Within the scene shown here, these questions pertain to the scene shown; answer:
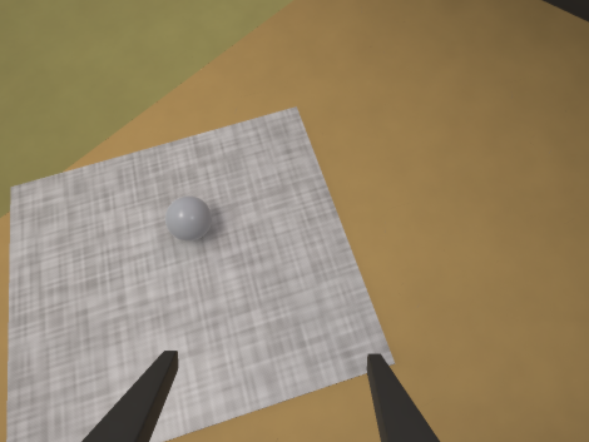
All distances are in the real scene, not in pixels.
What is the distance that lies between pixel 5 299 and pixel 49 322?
58 mm

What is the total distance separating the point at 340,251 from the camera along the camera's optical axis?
479 mm

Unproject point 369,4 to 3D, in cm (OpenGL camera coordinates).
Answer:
(10.3, 29.8, -63.6)

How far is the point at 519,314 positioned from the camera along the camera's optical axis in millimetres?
439

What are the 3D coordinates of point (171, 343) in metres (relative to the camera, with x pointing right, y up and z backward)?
(-0.114, -0.113, -0.454)

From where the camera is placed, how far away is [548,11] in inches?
23.68

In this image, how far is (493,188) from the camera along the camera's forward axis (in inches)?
19.57

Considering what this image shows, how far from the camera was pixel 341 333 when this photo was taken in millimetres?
444

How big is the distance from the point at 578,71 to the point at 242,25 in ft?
4.885

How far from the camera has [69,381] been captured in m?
0.448

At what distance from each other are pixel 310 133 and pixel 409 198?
0.138 m

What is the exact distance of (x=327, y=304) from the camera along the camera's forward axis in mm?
457

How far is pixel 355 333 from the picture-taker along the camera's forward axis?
44.3 centimetres

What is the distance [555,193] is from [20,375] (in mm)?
550
